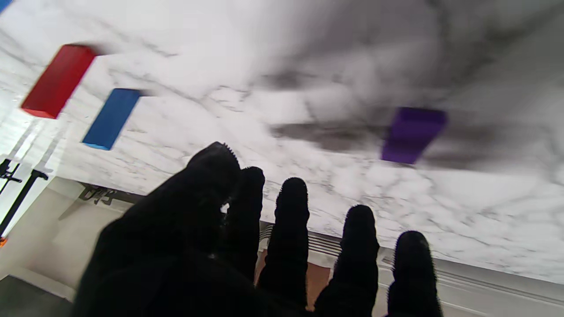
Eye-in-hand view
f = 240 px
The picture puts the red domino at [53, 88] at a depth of 12 centimeters.
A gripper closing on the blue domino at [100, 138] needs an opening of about 2 centimeters.
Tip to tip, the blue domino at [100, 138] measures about 4 centimeters.
